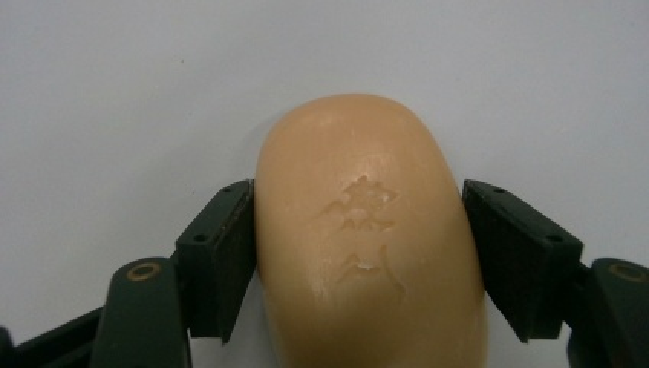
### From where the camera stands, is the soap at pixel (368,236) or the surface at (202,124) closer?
The soap at pixel (368,236)

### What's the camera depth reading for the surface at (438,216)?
7.6 centimetres

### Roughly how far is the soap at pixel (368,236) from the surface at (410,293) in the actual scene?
1.5 centimetres

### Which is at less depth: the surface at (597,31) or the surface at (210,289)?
The surface at (210,289)

